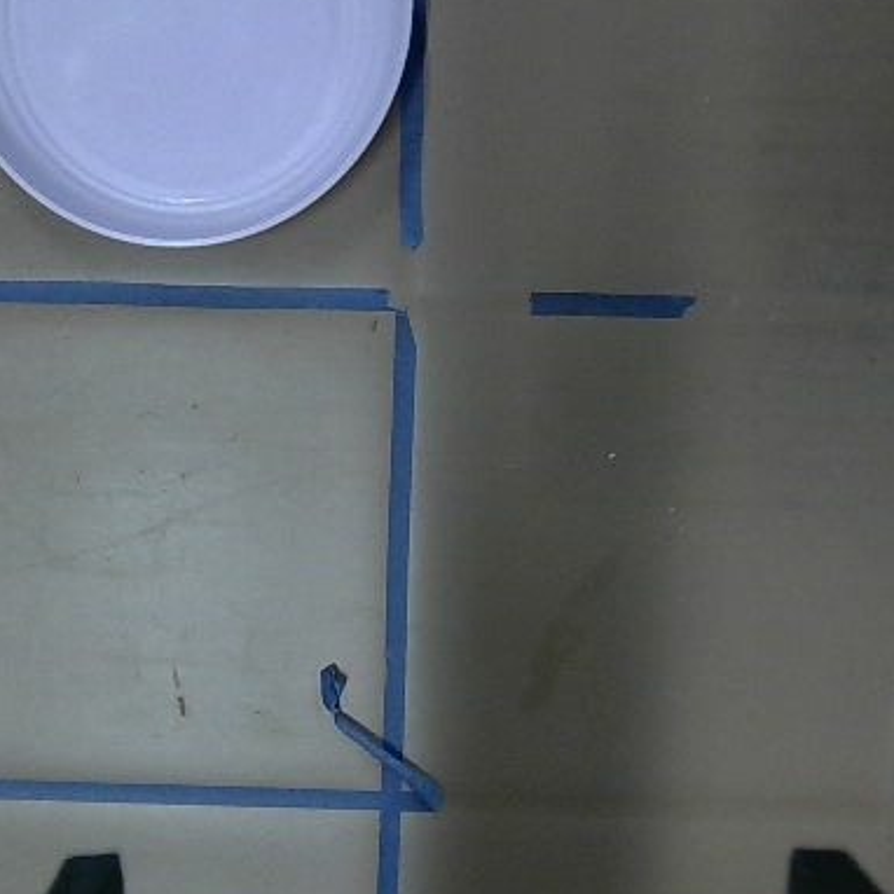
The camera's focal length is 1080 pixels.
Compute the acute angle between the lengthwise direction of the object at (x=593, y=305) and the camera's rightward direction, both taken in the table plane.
0 degrees.

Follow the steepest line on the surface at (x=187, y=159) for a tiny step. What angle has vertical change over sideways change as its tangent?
3 degrees.

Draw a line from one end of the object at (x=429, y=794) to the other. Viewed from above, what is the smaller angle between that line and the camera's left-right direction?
50 degrees.

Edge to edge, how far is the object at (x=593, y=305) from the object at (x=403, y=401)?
5.5 cm.

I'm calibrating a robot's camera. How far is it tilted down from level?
83 degrees.

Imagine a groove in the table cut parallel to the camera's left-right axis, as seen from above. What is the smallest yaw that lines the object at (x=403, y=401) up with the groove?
88 degrees.

